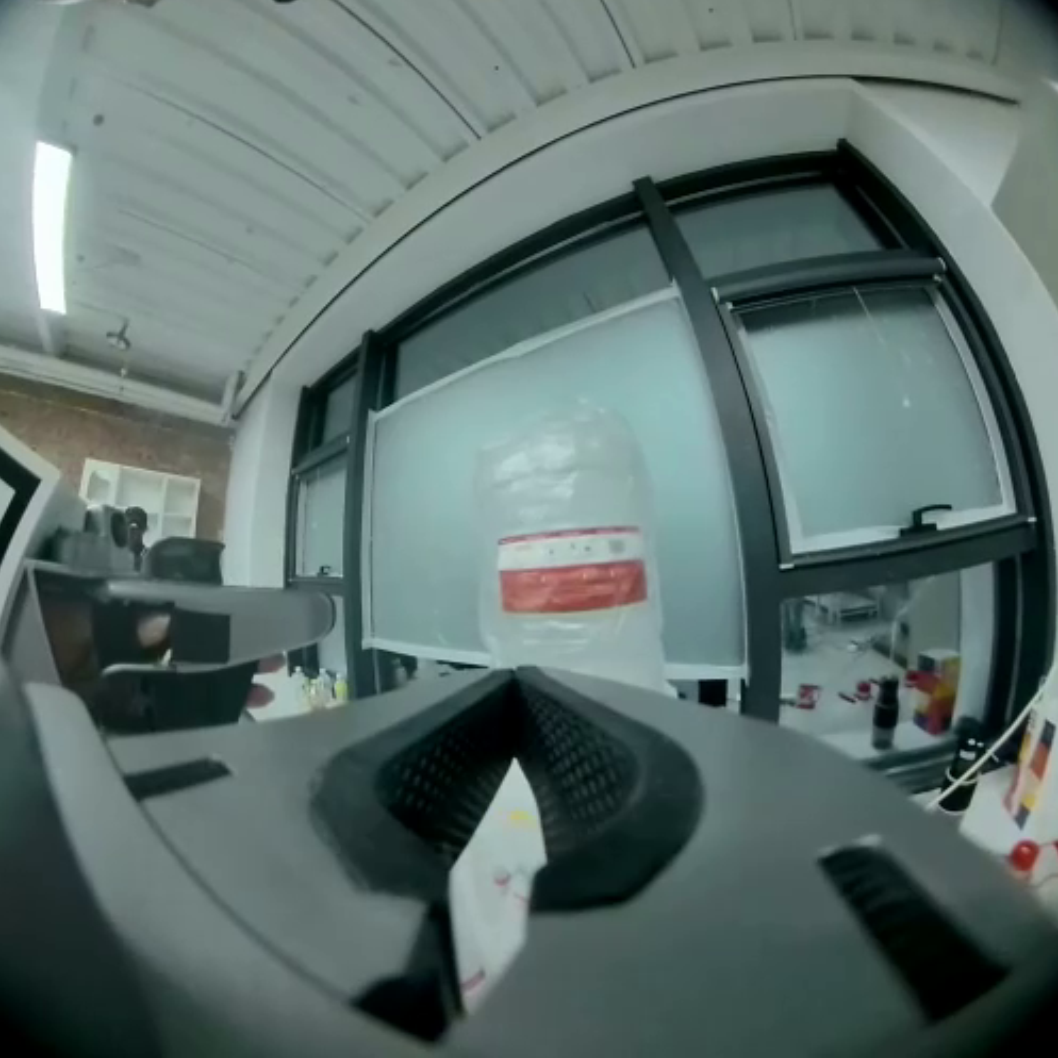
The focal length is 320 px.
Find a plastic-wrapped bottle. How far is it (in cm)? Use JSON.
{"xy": [571, 575], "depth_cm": 36.3}
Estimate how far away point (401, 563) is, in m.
1.400
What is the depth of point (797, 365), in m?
0.672
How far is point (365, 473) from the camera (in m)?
1.601
